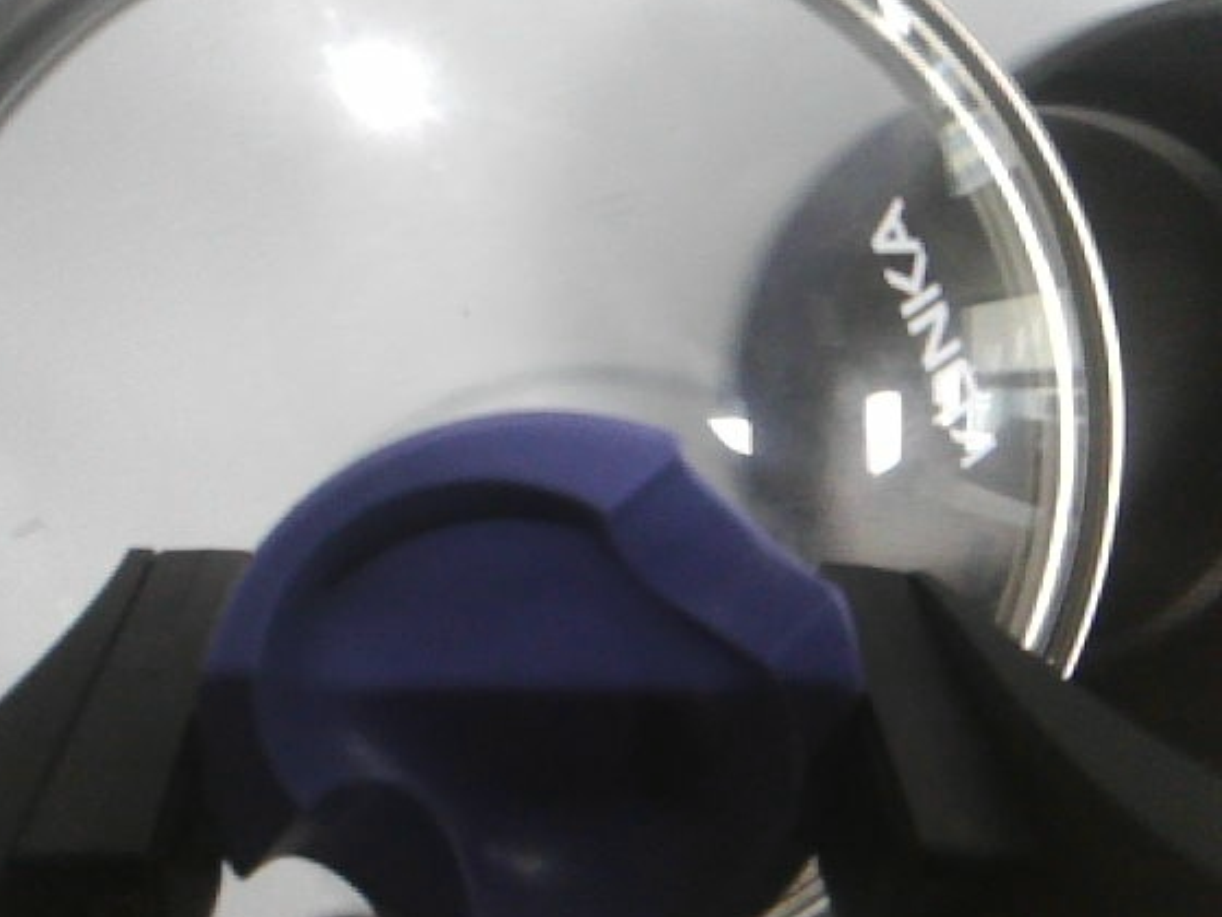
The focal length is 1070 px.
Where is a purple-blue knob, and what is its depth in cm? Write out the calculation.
Location: (526, 686)
Opposite edges: (235, 592), (808, 778)
Size in the image = sqrt((808 - 235)^2 + (778 - 592)^2) = 602 px
Actual size: about 4.7 cm
Depth = focal length * actual size / size in the image = 1070 * 4.7 / 602 = 8.4 cm
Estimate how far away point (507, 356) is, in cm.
27.8
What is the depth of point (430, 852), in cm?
8.2
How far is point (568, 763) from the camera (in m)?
0.085
